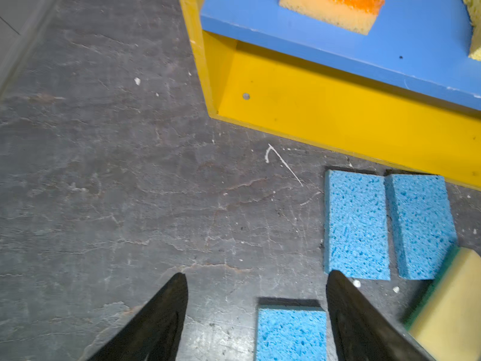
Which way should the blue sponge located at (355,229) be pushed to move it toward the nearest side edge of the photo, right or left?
right
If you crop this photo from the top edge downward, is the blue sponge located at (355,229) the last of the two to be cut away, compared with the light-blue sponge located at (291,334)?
no
